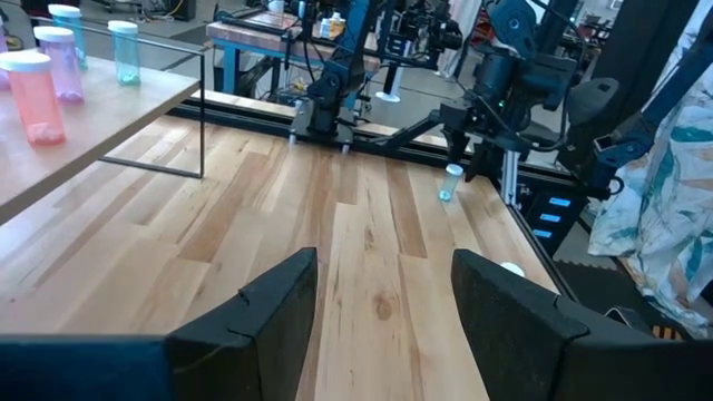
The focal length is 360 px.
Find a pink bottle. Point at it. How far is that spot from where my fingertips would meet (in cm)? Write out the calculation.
Where the fingertips would meet: at (392, 266), depth ≈ 11.0 cm
Pink bottle: at (26, 65), depth ≈ 24.5 cm
Forward = object depth - fingertip depth = 24.5 - 11.0 = 13.5 cm
Right of the fingertips ≈ -23.8 cm
Down from the fingertips ≈ -11.4 cm
Straight-line distance = √(forward² + right² + down²) = √(13.5² + (-23.8)² + (-11.4)²) = 29.6 cm
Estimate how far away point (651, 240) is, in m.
2.089
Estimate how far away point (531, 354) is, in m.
0.068
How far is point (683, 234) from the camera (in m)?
1.926
